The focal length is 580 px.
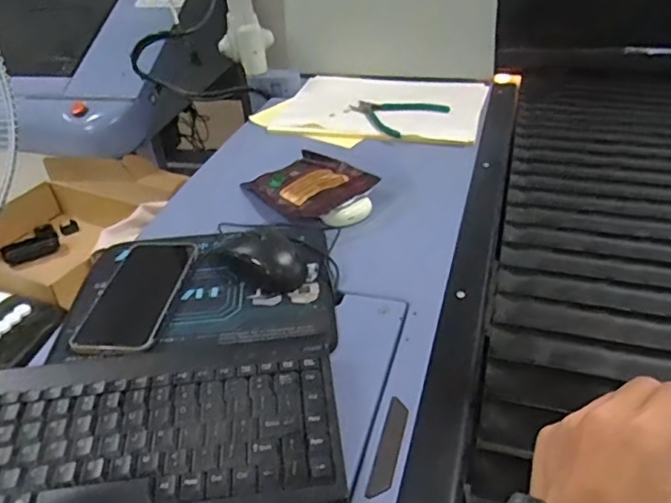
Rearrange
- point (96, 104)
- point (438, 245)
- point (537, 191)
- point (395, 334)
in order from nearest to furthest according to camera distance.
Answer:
point (395, 334) < point (438, 245) < point (537, 191) < point (96, 104)

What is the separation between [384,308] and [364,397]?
0.113 m

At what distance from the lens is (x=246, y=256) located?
58.3cm

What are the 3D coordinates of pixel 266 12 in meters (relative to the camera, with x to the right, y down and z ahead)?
(-0.128, -0.441, 1.072)

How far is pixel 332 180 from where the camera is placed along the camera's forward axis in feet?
2.422

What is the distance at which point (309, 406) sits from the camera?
42.3 centimetres

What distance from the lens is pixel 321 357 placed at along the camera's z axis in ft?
1.512

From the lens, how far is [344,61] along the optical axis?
105.5 cm

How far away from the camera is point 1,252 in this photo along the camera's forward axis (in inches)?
43.24

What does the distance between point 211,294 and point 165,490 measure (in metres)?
0.222

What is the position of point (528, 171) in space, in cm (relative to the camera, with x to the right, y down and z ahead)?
(24.1, -10.1, 73.4)

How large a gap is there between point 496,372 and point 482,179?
0.335 m

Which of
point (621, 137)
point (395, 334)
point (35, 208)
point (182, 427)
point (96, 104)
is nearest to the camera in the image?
point (182, 427)

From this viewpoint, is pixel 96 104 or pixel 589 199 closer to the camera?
pixel 589 199

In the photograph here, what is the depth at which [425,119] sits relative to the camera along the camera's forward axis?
85.2 cm

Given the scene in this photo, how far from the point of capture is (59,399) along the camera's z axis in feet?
1.432

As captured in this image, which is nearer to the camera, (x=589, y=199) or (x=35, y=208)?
(x=589, y=199)

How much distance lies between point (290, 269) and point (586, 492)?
336 millimetres

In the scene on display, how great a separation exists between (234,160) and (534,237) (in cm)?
41.6

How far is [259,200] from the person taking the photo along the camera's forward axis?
29.62 inches

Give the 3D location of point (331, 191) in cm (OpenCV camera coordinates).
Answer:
(-0.5, -7.5, 72.8)

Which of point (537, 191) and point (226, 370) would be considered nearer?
point (226, 370)

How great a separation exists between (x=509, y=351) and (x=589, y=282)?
0.393 ft
